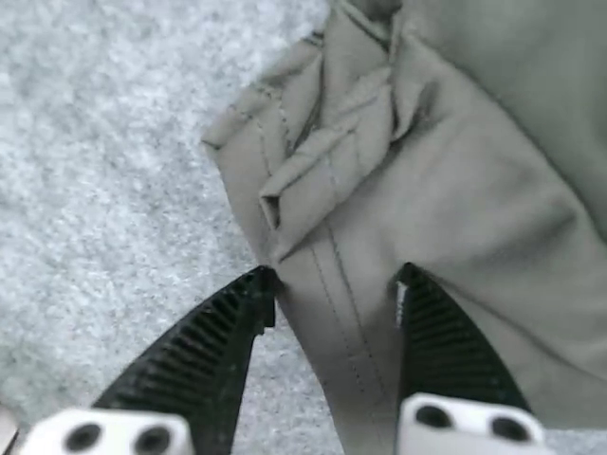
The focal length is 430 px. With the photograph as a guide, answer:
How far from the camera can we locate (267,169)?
10.4 cm

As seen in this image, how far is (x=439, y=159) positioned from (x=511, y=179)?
1.8 cm

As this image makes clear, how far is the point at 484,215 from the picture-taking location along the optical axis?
10.6 centimetres

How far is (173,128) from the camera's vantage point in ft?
0.346

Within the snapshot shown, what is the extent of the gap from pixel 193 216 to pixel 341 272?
4.3cm

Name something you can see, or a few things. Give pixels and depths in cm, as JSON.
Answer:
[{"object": "bunched sleeve", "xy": [323, 161], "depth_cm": 10.0}]

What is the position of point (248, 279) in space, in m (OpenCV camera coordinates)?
(-0.013, 0.016, 0.116)

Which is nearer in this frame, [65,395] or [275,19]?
[275,19]

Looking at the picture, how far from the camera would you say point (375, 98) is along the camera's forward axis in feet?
0.311

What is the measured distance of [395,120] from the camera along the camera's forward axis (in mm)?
97

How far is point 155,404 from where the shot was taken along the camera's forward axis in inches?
3.19

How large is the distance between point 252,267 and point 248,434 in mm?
76

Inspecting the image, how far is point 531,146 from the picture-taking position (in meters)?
0.098

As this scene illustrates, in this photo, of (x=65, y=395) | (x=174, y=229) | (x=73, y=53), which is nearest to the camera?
(x=73, y=53)

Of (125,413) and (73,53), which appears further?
(73,53)

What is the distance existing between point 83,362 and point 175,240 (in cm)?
6.3

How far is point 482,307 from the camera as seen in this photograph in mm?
119

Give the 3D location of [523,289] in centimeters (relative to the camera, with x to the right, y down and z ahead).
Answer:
(5.9, 1.8, 11.4)
